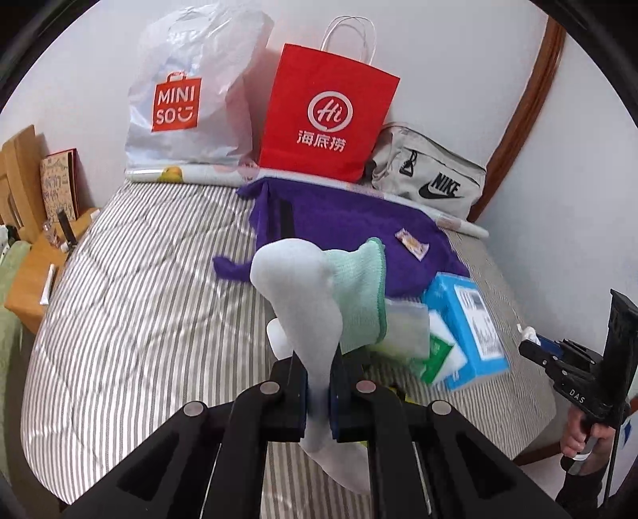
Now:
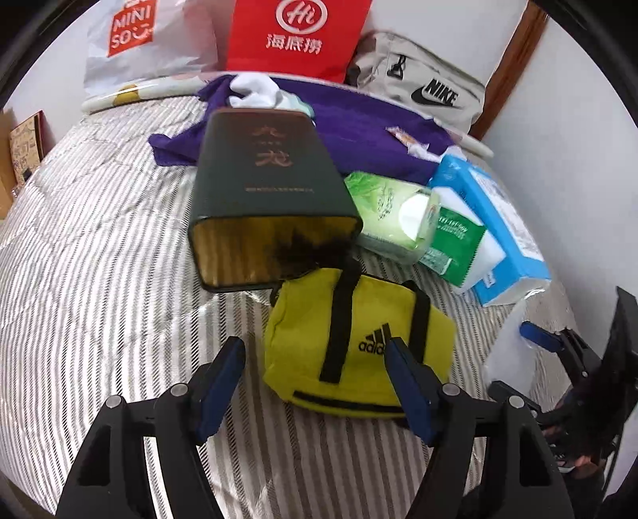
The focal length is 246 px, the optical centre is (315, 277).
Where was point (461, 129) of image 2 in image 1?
[460, 216]
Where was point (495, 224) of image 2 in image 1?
[464, 337]
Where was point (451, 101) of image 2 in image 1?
[453, 192]
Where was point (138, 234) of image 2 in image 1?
[216, 344]
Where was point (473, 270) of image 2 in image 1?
[441, 373]
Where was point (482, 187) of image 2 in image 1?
[462, 303]
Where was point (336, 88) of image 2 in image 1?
[356, 193]
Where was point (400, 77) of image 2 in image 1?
[410, 174]
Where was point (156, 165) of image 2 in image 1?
[217, 277]
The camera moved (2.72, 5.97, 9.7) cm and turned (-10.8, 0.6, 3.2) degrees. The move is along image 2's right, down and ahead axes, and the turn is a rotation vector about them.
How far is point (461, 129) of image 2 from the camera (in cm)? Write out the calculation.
Match in image 1: (460, 216)
Lens distortion: too large to triangulate
Depth by eye ≈ 41.7 cm
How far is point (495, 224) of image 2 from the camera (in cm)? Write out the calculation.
Match in image 1: (464, 337)
Lens distortion: too large to triangulate
Depth by eye ≈ 16.3 cm
